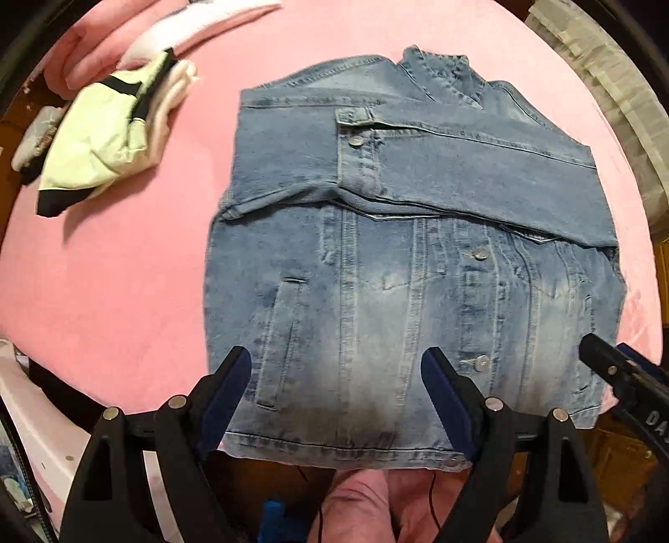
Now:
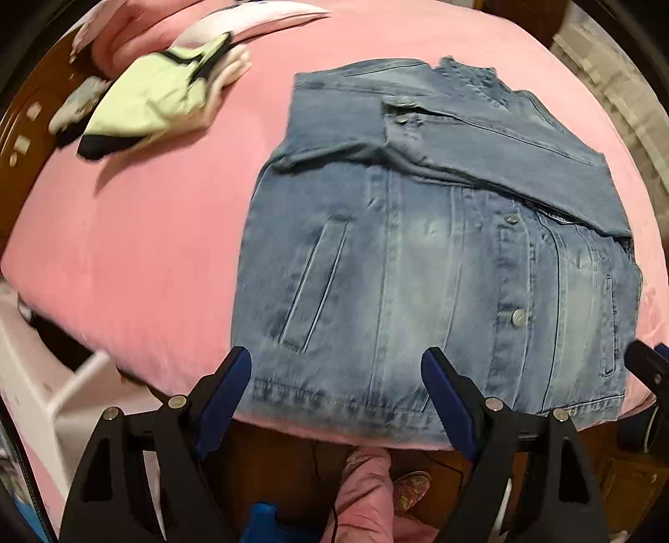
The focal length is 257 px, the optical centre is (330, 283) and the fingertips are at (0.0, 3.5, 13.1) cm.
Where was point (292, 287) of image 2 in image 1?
[256, 352]
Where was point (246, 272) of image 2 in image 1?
[213, 340]
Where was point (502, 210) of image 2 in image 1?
[471, 242]
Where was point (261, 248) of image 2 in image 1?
[223, 314]
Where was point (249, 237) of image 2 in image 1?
[210, 304]
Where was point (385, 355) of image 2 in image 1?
[349, 407]
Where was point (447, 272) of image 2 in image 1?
[405, 329]
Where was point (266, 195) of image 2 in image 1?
[220, 252]
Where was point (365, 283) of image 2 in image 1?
[323, 346]
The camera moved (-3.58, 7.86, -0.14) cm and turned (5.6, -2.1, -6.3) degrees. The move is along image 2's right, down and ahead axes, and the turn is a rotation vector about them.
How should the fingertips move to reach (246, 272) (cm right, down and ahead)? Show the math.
In image 1: (213, 340)
Lens distortion: small
Corrected for the turn = (213, 340) rotated by (-5.6, 2.1, 6.3) degrees = (215, 353)
Disparity in y = 353 - 272 = 81 px
Pixels from centre = 353 - 283 = 70 px
Depth = (focal length · move down - pixels from centre · move ahead) / disparity = (257 · 7.86 - 70 · (-0.14)) / 81 = (2020.02 - (-9.8)) / 81 = 2029.82 / 81 = 25.1 cm
Right of the camera ≈ -8.6 cm
Down from the camera ≈ -1.2 cm
Offset = (right, down, depth) - fingertips = (-8.6, -1.2, 25.1) - (0.0, 3.5, 13.1) = (-8.6, -4.7, 12.0) cm
Between the fingers? no
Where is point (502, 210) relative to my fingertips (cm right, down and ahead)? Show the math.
In image 1: (471, 242)
Lens distortion: too large to triangulate
Depth ≈ 22.6 cm
Right of the camera ≈ 18.7 cm
Down from the camera ≈ -8.0 cm
Offset = (right, down, depth) - fingertips = (18.7, -8.0, 22.6) - (0.0, 3.5, 13.1) = (18.7, -11.5, 9.5) cm
Between the fingers? no
